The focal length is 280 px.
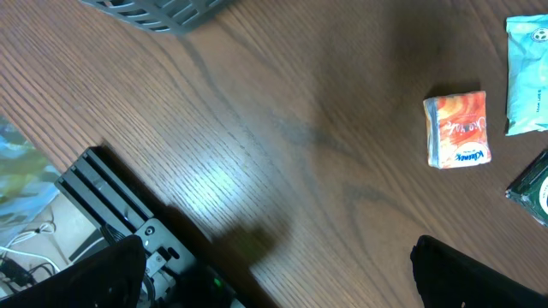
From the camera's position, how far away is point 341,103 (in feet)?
1.00

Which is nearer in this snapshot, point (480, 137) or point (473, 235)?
point (480, 137)

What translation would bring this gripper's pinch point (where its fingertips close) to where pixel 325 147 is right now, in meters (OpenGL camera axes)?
(0.056, 0.042, -0.215)

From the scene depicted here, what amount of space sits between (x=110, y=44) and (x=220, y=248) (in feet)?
0.87

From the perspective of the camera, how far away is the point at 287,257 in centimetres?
32.2

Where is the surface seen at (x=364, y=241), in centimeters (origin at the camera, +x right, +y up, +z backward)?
(10.0, -9.9, -31.6)

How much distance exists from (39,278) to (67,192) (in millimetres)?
124

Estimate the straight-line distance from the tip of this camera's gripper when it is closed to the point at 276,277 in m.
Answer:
0.25

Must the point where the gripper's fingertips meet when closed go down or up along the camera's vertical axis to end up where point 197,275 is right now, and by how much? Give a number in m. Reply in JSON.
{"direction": "down", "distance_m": 0.097}

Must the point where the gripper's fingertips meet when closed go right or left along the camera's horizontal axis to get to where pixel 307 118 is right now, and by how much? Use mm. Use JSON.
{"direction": "right", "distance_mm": 36}

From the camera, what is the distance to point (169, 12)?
0.23m

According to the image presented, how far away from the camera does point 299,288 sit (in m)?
0.32

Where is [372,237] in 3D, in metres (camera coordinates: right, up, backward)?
(0.109, -0.094, -0.315)

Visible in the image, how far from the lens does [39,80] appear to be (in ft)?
1.05

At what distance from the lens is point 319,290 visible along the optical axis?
323 millimetres

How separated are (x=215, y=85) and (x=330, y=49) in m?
0.13

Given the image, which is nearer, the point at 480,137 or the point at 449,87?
the point at 480,137

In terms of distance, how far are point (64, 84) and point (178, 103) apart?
5.43 inches

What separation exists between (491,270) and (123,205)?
329 mm

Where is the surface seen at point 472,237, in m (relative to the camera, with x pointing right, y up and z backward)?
(0.220, -0.093, -0.310)

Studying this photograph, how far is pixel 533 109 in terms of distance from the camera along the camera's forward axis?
281 mm

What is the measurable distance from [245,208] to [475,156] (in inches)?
9.68

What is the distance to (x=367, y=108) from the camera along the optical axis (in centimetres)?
30.5

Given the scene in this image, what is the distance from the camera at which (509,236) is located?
30.7 cm
